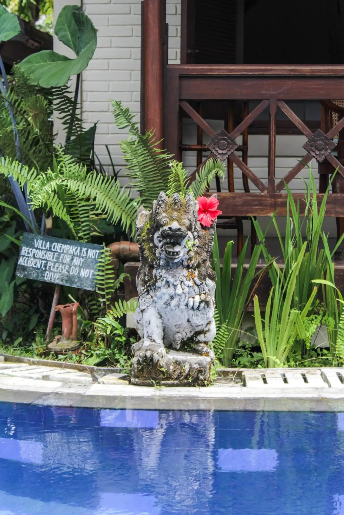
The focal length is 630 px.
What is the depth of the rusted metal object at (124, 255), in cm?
458.6
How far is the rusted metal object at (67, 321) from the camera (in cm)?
450.4
